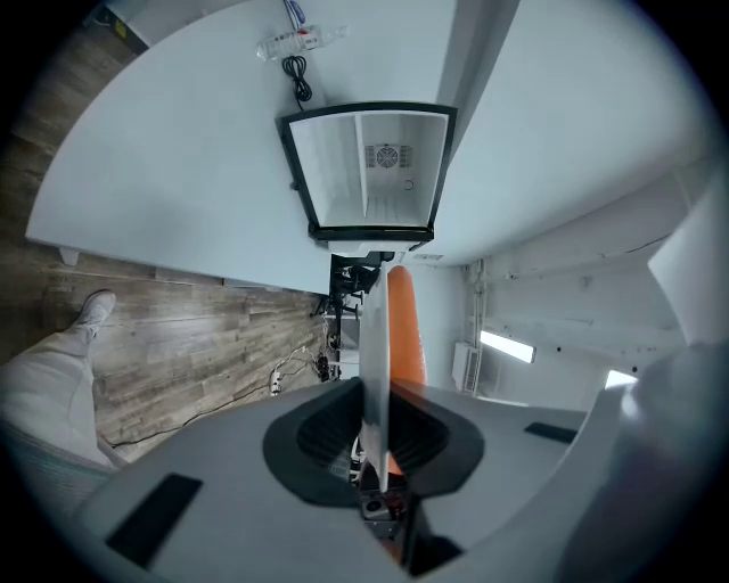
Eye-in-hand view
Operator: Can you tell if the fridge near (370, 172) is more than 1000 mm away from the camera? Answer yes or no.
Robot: No
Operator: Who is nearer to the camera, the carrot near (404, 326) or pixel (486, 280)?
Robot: The carrot near (404, 326)
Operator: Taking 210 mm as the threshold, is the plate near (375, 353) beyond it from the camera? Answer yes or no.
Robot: No
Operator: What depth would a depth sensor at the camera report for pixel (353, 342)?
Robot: 3618 mm
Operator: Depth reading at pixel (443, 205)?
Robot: 1465 mm
